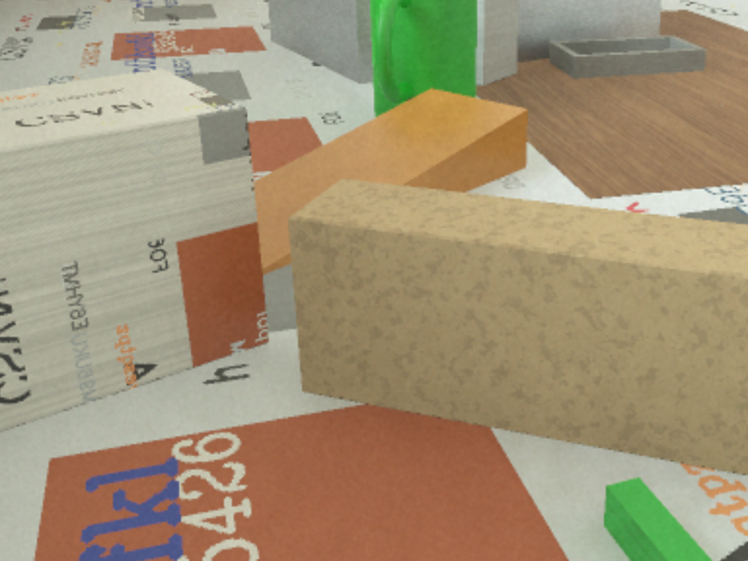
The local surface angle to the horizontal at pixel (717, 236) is 0 degrees.
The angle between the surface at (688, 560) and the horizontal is 0 degrees.
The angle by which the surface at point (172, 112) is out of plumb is 88 degrees.
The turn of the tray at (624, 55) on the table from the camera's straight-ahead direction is 83 degrees.
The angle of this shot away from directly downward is 64 degrees.
